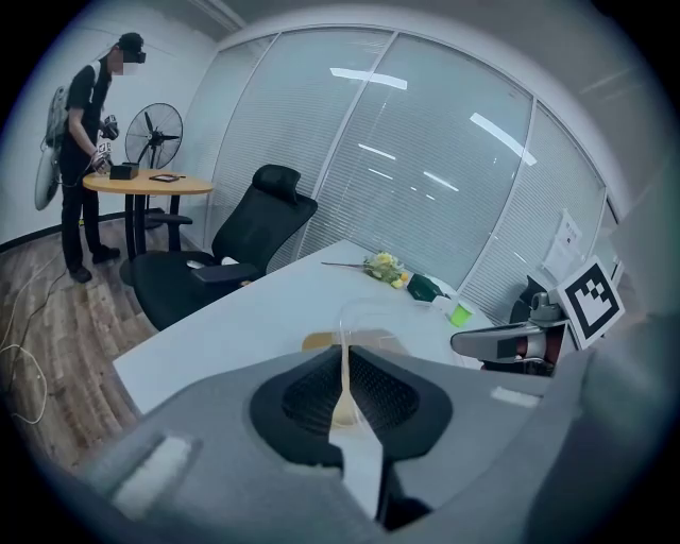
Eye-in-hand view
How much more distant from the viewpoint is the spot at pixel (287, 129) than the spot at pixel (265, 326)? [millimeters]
631 mm

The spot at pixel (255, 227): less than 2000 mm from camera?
yes

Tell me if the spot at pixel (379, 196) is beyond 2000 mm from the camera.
no

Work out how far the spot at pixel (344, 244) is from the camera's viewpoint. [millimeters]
820 mm

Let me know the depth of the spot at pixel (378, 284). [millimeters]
542 mm

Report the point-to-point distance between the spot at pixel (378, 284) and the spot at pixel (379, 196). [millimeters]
577 mm

